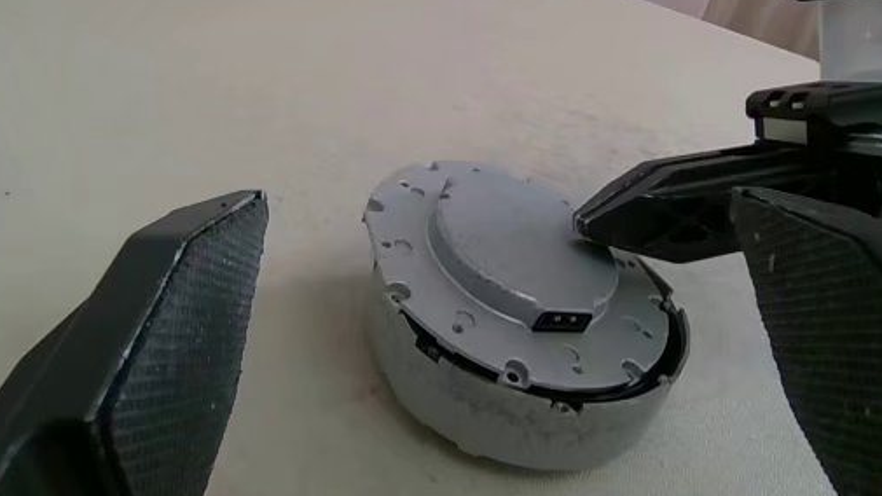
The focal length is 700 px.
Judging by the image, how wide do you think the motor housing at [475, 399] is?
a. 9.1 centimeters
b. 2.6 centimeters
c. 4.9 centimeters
a

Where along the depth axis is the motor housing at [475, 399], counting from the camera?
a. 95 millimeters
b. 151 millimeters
b

